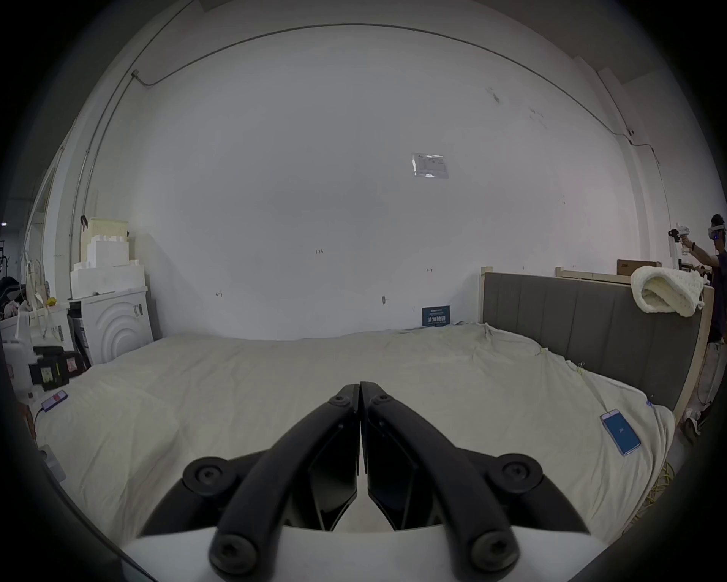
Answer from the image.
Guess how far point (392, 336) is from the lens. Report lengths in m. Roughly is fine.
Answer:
1.07
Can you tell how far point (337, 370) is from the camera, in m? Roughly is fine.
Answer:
0.75
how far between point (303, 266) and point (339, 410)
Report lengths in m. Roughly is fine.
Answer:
1.14
